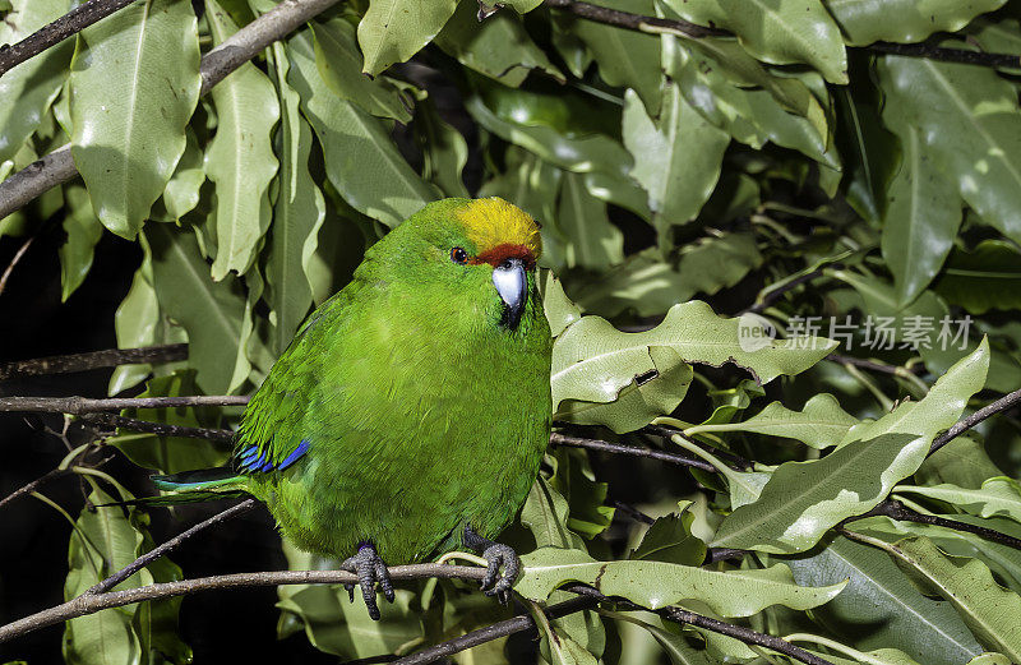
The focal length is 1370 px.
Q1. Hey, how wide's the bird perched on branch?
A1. 8.3 cm.

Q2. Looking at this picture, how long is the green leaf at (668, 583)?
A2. 8.7 cm.

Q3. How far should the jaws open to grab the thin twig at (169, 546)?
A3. 0.3 cm.

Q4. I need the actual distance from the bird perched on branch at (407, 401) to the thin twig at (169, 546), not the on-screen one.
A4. 7.9 cm.

